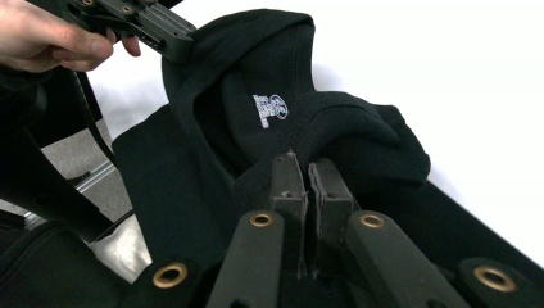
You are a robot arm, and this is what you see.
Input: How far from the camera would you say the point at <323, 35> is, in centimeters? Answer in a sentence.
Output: In camera coordinates, the point at <323, 35> has a depth of 32.1 centimeters.
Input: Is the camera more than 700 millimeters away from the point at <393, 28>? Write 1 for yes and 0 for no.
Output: 0
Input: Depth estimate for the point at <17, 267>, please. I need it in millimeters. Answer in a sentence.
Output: Relative to the camera, the point at <17, 267> sits at a depth of 286 millimeters.
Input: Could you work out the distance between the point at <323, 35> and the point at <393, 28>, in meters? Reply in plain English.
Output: Straight-line distance, the point at <323, 35> to the point at <393, 28>: 0.074 meters.
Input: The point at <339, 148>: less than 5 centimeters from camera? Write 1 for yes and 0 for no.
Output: 0
